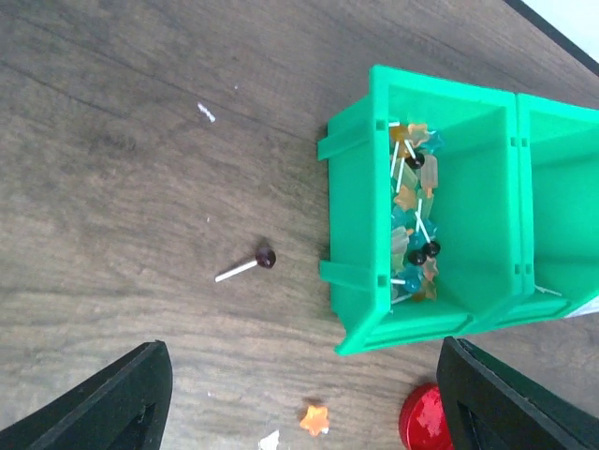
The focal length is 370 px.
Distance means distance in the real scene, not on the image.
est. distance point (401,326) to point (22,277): 9 inches
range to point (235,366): 10 inches
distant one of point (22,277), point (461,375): point (22,277)
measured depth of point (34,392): 8 inches
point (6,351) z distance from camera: 8 inches
